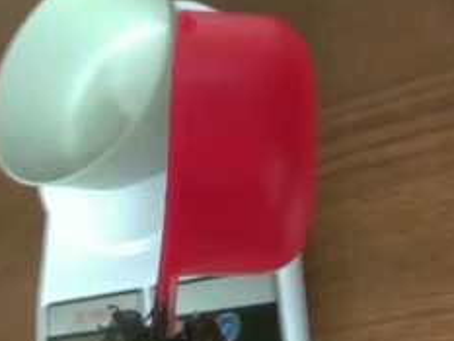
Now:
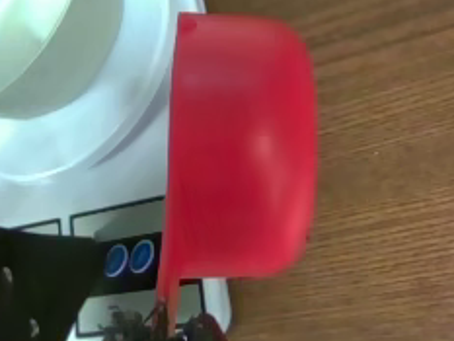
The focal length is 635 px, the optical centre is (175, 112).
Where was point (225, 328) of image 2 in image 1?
out of view
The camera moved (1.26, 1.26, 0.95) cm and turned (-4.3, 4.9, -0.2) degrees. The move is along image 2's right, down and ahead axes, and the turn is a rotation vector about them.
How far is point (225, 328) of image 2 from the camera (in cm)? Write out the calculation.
In image 1: out of view, so can't triangulate
Depth ≈ 25.7 cm
